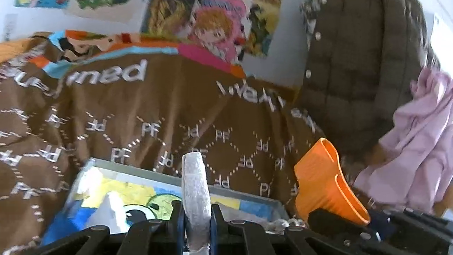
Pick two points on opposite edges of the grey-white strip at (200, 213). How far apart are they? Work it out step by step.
True size ≈ 1.2 cm
Edge pixels: (185, 215), (211, 212)
Size in pixels = sqrt((211 - 185)^2 + (215 - 212)^2) = 26 px
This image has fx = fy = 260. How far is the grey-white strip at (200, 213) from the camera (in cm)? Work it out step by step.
Distance from the camera = focal length * true size / size in pixels = 260 * 1.2 / 26 = 12.0 cm
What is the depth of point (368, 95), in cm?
67.3
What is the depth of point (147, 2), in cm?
86.4
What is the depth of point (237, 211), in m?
0.43
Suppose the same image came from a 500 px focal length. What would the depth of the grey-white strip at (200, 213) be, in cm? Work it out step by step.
Distance from the camera = focal length * true size / size in pixels = 500 * 1.2 / 26 = 23.1 cm
